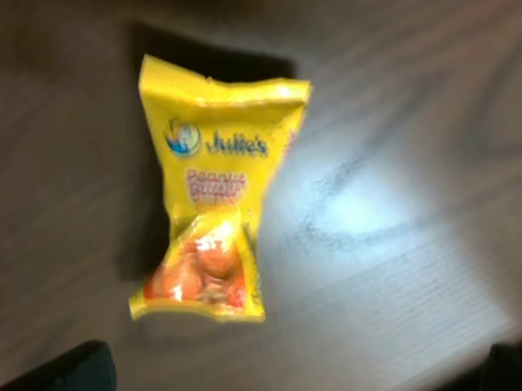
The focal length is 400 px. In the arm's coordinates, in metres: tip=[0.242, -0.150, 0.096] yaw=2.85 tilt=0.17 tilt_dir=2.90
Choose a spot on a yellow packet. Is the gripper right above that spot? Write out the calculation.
Yellow packet: pixel (224, 124)
Where the gripper would land: (258, 213)
Offset right in the picture ≈ -0.011 m
Offset up in the picture ≈ 0.038 m
Picture right, in the arm's axes = (cos(yaw), sin(yaw)) = (cos(2.85), sin(2.85)) = (-0.958, 0.287)
Picture up, in the arm's axes = (-sin(yaw), cos(yaw)) = (-0.287, -0.958)
Move = offset right · picture right + offset up · picture up = -0.011 · (-0.958, 0.287) + 0.038 · (-0.287, -0.958) = (0.000, -0.040) m
Goal = tip + move = (0.242, -0.150) + (0.000, -0.040) = (0.242, -0.190) m
Length of the move = √(0.000² + (-0.040)²) = 0.040 m
Lined up (within 0.02 m)? 0.040 ≥ 0.02, so no
